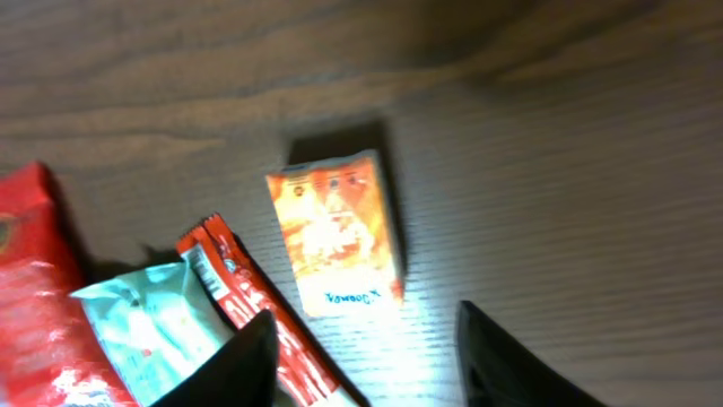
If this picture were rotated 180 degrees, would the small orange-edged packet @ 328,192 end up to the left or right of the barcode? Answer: left
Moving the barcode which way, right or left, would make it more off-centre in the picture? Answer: left
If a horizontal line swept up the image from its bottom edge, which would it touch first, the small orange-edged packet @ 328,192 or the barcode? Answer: the barcode
